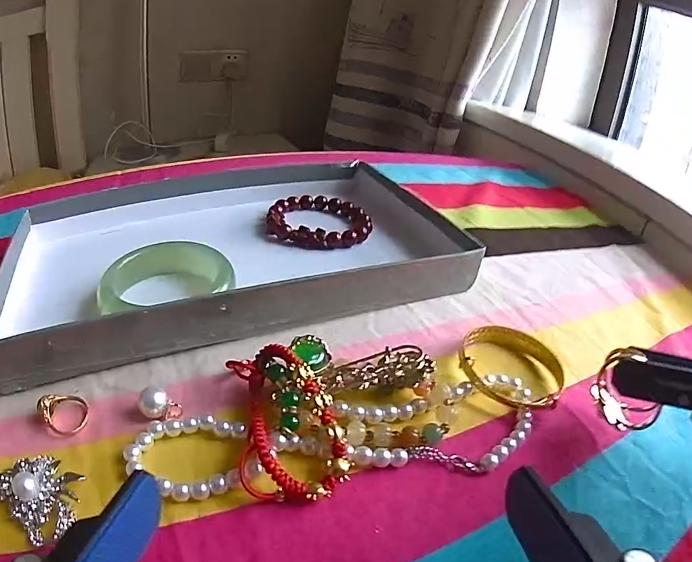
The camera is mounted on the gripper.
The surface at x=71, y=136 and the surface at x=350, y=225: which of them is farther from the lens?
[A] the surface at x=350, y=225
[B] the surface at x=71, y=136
[B] the surface at x=71, y=136
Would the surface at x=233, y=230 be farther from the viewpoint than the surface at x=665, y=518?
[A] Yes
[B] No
[A] Yes
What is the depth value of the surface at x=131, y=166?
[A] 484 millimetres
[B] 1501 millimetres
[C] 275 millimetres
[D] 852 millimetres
[D] 852 millimetres
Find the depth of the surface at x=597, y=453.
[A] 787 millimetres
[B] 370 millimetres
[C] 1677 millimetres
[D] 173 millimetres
[D] 173 millimetres
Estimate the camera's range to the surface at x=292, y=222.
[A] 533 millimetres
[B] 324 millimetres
[B] 324 millimetres
